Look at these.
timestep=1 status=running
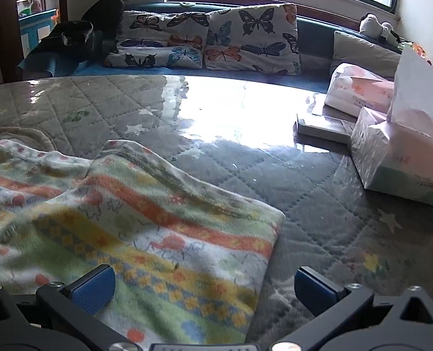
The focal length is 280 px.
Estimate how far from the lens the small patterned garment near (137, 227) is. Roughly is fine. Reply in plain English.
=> Approximately 7 inches.
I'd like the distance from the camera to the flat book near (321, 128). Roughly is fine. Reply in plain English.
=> Its depth is about 12 inches.
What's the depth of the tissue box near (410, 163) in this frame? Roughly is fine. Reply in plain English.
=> About 8 inches.
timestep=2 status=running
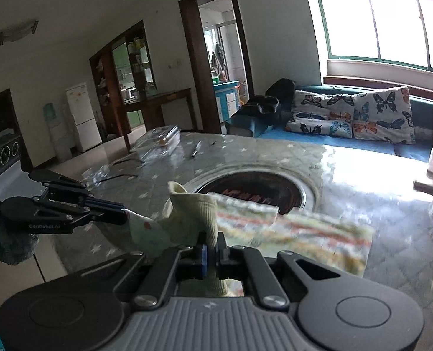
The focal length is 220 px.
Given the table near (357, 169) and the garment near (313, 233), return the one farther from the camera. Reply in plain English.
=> The table is further.
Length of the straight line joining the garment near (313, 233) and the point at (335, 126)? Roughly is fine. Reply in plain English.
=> Approximately 62 inches.
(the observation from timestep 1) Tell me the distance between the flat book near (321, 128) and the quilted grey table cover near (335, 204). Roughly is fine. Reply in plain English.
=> Looks like 5 inches.
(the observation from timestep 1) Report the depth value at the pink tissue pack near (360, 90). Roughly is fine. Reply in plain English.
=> 14 inches from the camera.
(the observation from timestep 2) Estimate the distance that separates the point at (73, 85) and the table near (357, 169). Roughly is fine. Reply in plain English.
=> Best guess: 205 inches.
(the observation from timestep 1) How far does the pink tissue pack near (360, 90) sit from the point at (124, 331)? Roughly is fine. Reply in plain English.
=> That's roughly 16 inches.
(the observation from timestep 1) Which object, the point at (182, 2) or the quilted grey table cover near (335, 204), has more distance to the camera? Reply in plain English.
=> the point at (182, 2)
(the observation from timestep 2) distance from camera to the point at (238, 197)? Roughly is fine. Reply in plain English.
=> It's about 18 inches away.
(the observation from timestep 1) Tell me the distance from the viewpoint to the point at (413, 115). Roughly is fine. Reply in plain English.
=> That's 9 inches.
